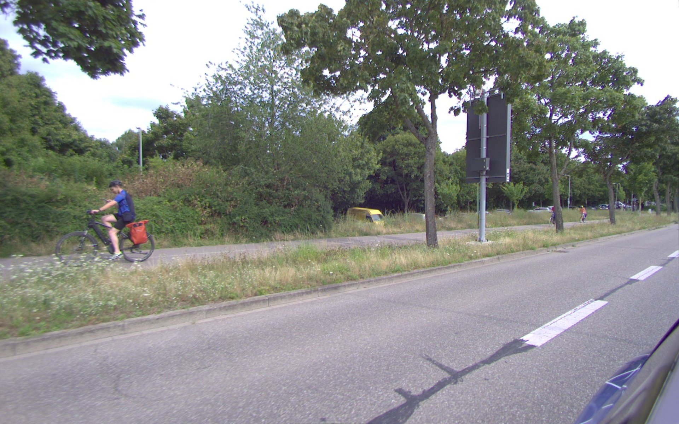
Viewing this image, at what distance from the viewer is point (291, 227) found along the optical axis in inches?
559

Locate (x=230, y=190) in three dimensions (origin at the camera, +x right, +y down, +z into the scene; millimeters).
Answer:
(-3902, -607, 13123)

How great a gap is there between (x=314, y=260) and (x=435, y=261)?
10.4 feet

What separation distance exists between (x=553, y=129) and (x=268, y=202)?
14901mm

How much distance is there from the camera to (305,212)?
582 inches

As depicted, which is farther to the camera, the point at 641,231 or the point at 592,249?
the point at 641,231

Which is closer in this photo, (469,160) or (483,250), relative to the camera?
(483,250)

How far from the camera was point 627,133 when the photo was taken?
87.3 feet

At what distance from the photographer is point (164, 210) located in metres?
11.5

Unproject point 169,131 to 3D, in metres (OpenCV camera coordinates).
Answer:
(-12.07, -5.39, 25.66)

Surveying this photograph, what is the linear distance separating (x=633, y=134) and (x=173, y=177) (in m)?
30.0

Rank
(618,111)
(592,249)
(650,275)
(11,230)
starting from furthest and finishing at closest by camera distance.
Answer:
(618,111) > (592,249) > (11,230) > (650,275)

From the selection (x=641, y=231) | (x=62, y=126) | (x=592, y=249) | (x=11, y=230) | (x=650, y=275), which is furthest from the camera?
(x=62, y=126)

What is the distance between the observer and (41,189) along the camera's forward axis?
9.99 m

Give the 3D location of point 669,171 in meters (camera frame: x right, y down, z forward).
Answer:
(40.32, -4.16, 42.25)

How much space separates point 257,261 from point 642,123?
2838cm

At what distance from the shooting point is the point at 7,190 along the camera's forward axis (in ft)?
31.1

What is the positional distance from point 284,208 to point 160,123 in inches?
561

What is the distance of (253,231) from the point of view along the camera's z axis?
510 inches

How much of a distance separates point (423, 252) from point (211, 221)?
730 centimetres

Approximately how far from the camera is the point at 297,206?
1490cm

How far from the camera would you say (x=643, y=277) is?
7699 millimetres

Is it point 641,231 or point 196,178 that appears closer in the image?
point 196,178
